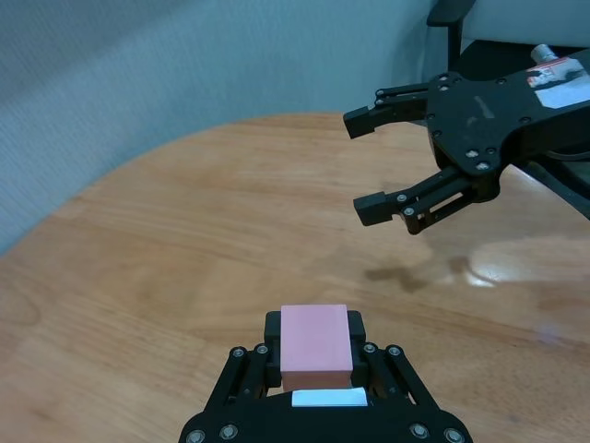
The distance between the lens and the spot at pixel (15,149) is 15 inches.
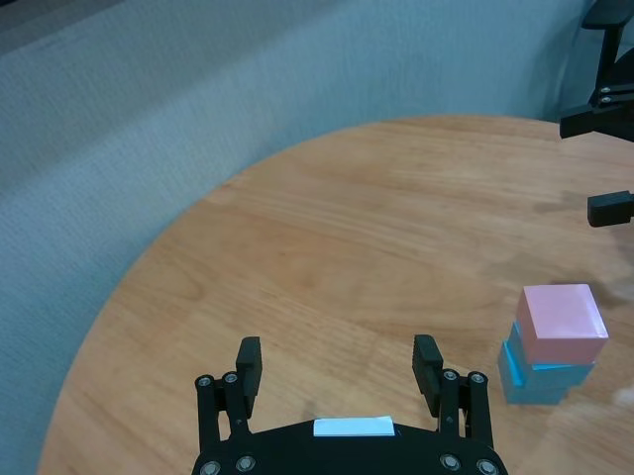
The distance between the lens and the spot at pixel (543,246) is 13 inches.
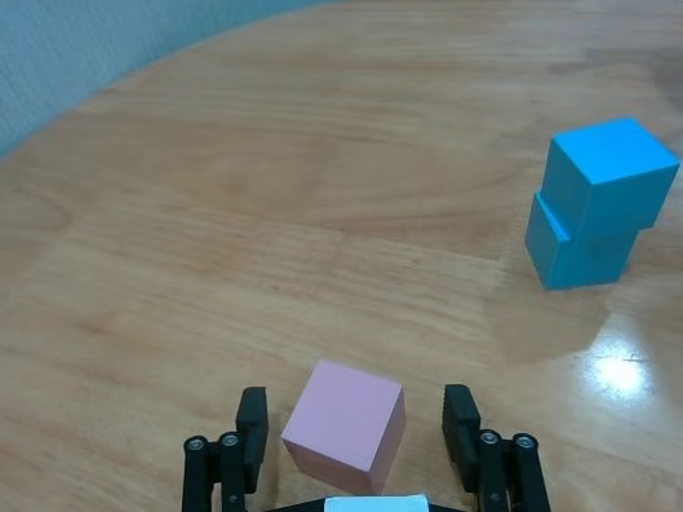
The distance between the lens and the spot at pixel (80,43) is 15 inches.
